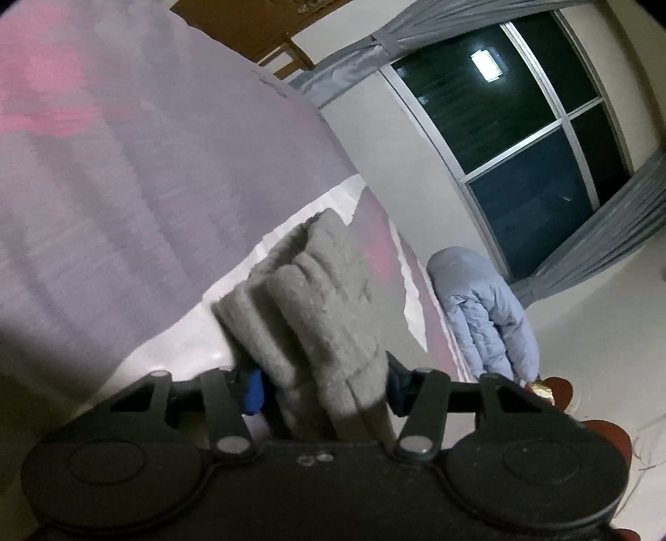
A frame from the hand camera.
the spot at column 373, row 36 further than 2 m from cam
True or false?
Answer: False.
What distance is the spot at column 149, row 111 from the camera at, in m? Leave out the unit.
Answer: 0.126
Depth estimate for the spot at column 425, row 290, please. Use m. Leave out the unit.
Answer: 0.782
